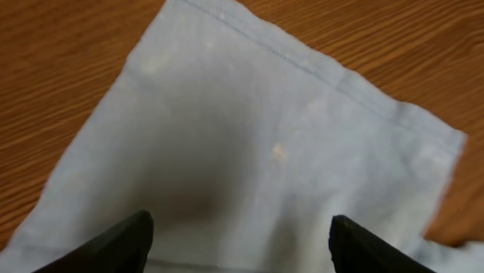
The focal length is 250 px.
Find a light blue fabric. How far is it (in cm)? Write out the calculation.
Position in the image: (240, 139)
Edge pixels: (76, 136), (463, 136)
Size in pixels = 463 - 76 = 387 px
Physical size ≈ 24.3 cm
Distance = focal length * physical size / size in pixels = 250 * 24.3 / 387 = 15.7 cm
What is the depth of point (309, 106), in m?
0.154
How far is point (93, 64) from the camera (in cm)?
14.3
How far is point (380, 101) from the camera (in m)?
0.160
